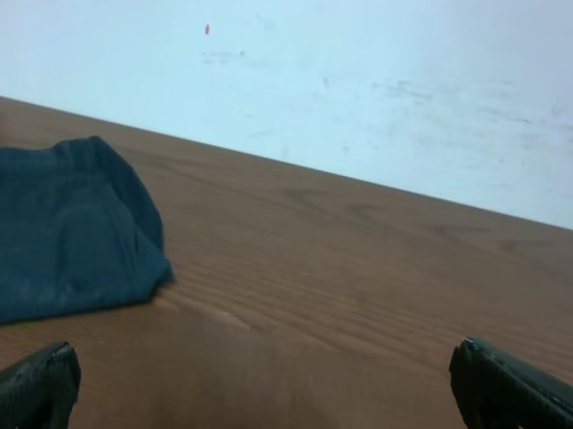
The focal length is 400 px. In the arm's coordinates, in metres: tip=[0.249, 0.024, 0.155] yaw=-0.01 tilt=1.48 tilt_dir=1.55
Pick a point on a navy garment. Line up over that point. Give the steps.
Navy garment: pixel (17, 236)
Going straight down, the gripper lands: below the picture
Gap right in the picture ~ -0.179 m
Gap up in the picture ~ 0.200 m
Picture right, in the arm's axes = (cos(yaw), sin(yaw)) = (cos(-0.01), sin(-0.01)) = (1.000, -0.010)
Picture up, in the arm's axes = (-sin(yaw), cos(yaw)) = (0.010, 1.000)
Move = gap right * picture right + gap up * picture up = -0.179 * (1.000, -0.010) + 0.200 * (0.010, 1.000) = (-0.177, 0.202) m
New position = tip + move = (0.249, 0.024) + (-0.177, 0.202) = (0.072, 0.226) m
Length of the move = sqrt((-0.177)**2 + 0.202**2) = 0.269 m
Lined up before moving (within 0.02 m)? 0.269 >= 0.02, so no
